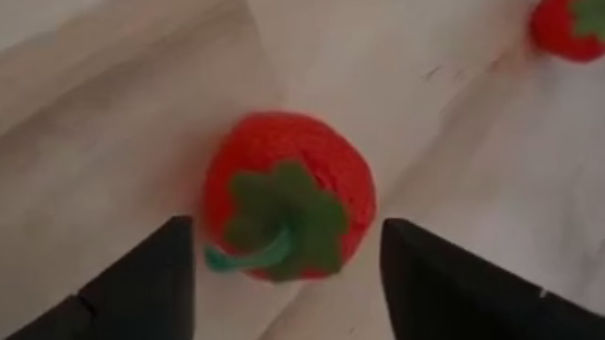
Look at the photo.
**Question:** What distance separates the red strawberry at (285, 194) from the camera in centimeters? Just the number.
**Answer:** 12.4

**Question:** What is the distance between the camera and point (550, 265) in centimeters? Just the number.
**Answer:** 30.0

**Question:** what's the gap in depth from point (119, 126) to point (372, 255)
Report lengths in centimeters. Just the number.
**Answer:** 6.6

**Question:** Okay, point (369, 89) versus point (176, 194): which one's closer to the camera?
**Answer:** point (176, 194)

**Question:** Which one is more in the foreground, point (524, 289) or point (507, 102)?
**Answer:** point (524, 289)

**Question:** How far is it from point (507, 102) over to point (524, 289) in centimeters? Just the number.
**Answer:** 20.9

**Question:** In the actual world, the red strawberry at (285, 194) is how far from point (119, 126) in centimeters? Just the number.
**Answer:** 4.2

